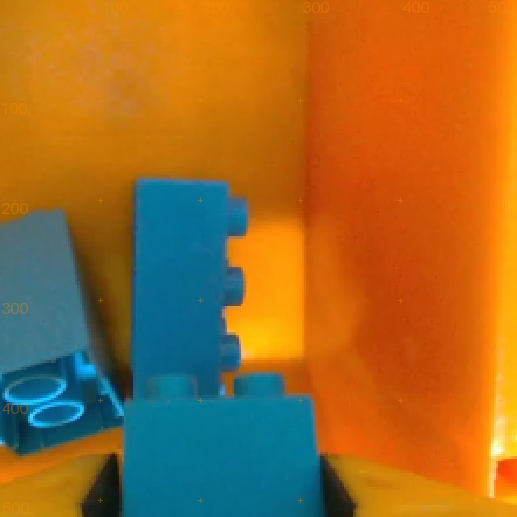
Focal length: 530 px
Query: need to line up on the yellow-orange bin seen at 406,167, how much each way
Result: right 3.3 cm and up 5.1 cm
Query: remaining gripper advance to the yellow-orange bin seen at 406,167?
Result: 2.3 cm
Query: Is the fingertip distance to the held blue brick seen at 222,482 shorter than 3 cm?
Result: yes
